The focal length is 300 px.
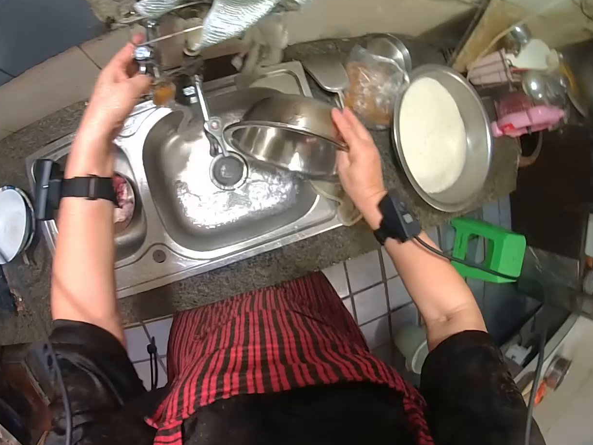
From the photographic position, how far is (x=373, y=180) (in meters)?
0.44

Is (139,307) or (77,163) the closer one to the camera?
(77,163)

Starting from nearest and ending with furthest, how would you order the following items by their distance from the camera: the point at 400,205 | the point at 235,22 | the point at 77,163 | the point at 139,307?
1. the point at 235,22
2. the point at 77,163
3. the point at 400,205
4. the point at 139,307

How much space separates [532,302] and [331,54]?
2847 mm

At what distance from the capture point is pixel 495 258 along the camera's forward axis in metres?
1.37

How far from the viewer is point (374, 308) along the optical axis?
5.579ft

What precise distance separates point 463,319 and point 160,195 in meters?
0.75

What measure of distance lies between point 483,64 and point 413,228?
24.75 inches

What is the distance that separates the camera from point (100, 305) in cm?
26.6

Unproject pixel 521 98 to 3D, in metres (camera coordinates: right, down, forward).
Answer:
(0.778, -0.398, 0.723)

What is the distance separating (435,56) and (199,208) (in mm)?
908

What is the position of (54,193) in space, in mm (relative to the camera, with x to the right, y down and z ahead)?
(-259, -30, 242)

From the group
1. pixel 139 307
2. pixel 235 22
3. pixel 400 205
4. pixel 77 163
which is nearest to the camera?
pixel 235 22

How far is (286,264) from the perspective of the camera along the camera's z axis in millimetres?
744

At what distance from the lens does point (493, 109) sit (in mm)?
937

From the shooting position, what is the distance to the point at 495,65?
0.60m

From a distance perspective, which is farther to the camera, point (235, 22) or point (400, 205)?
point (400, 205)

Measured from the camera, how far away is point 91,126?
0.826 feet

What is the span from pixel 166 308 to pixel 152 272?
10.7 cm

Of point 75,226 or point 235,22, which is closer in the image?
point 235,22

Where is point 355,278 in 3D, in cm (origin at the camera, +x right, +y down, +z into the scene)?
(32.9, 30.7, 160.9)

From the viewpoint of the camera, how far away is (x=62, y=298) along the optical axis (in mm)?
243

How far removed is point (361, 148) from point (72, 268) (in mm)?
414
